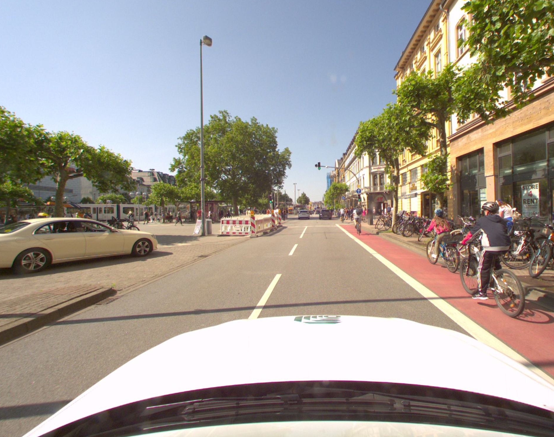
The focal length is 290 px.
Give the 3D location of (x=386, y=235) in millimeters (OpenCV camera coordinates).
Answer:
(5963, 928, 14824)

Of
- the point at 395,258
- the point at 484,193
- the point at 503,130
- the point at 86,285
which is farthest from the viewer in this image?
the point at 484,193

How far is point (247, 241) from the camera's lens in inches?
593

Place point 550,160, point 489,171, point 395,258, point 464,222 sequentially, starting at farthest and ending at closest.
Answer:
point 464,222, point 489,171, point 550,160, point 395,258

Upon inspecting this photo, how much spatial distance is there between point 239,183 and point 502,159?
38.3 meters

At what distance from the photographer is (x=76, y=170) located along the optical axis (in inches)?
694

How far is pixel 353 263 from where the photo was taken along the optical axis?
762 cm

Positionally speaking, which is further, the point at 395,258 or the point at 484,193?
the point at 484,193

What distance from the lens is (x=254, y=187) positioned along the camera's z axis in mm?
46011

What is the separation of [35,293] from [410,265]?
25.9ft

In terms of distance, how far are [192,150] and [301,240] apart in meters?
32.7

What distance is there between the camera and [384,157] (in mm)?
18770

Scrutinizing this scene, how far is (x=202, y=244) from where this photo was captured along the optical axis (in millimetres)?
14590

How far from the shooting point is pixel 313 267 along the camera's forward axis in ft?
24.4

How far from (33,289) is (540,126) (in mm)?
17020

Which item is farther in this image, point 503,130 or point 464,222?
point 464,222

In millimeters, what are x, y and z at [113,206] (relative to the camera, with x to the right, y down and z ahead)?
(-29373, -2279, 56857)

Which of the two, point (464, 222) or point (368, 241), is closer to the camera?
point (368, 241)

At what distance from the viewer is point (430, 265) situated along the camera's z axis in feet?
23.3

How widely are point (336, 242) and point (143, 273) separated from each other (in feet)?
25.6

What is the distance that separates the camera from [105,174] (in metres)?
16.1

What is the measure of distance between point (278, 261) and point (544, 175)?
11420 millimetres

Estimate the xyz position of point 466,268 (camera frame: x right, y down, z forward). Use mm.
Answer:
(3417, 888, 4761)
